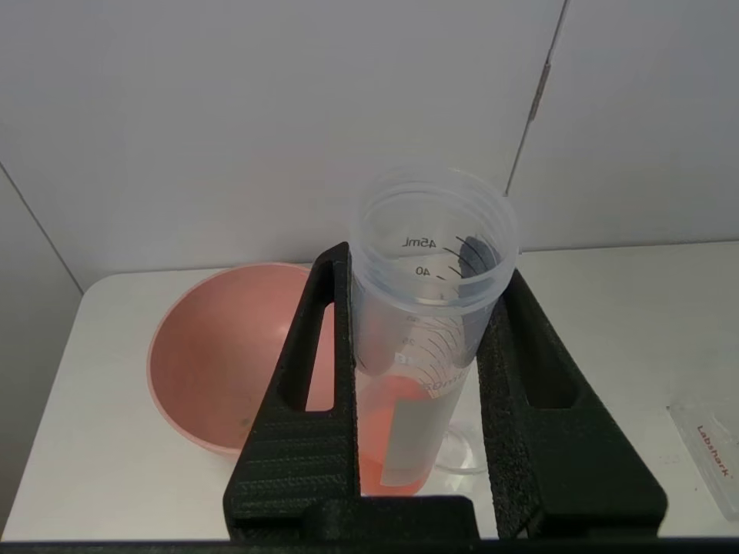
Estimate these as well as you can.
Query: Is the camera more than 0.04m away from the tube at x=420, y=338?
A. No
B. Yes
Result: B
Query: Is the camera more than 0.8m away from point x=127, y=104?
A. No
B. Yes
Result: A
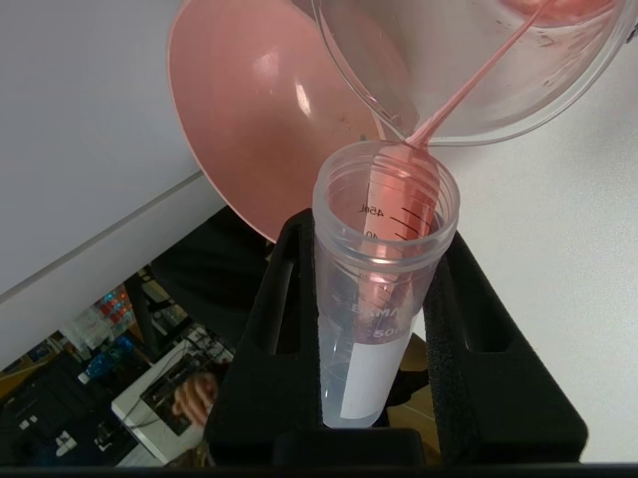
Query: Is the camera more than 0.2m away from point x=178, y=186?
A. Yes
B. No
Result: A
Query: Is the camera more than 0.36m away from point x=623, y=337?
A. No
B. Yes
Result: A
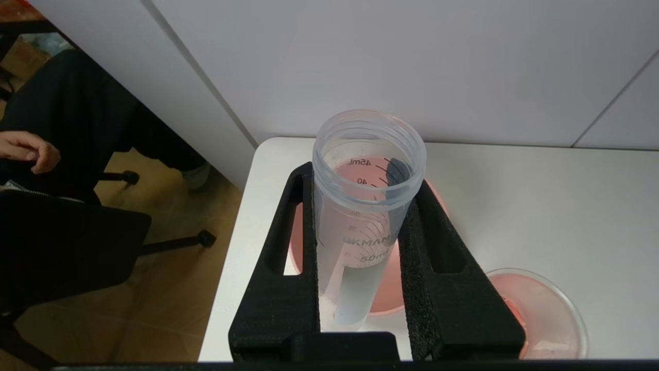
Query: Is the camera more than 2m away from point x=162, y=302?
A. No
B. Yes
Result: A
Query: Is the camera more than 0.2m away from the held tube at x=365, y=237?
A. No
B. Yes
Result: A
